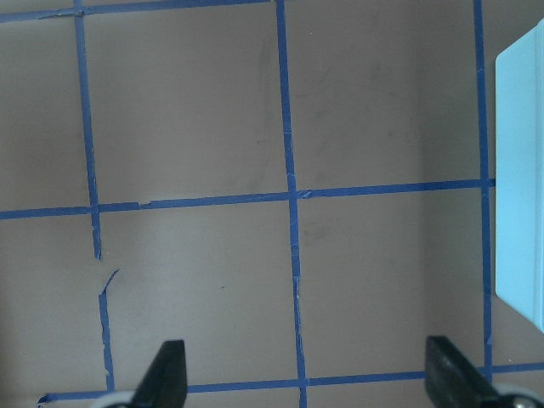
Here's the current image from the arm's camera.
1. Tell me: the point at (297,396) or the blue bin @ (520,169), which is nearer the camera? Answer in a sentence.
Of the point at (297,396) and the blue bin @ (520,169), the shallower in depth is the blue bin @ (520,169).
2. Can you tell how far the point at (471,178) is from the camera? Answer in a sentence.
Measured from the camera, the point at (471,178) is 484 millimeters away.
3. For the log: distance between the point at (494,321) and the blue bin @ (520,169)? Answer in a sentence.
The Euclidean distance from the point at (494,321) to the blue bin @ (520,169) measures 201 millimeters.
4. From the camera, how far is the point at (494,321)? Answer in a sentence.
The estimated depth of the point at (494,321) from the camera is 497 millimeters.
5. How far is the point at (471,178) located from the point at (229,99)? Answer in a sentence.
The point at (471,178) and the point at (229,99) sit about 313 millimeters from each other.
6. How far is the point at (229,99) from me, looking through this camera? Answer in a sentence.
Along the camera's viewing axis, the point at (229,99) is 478 millimeters out.
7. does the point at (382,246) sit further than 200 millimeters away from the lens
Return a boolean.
true
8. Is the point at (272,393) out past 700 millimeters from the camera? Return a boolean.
false
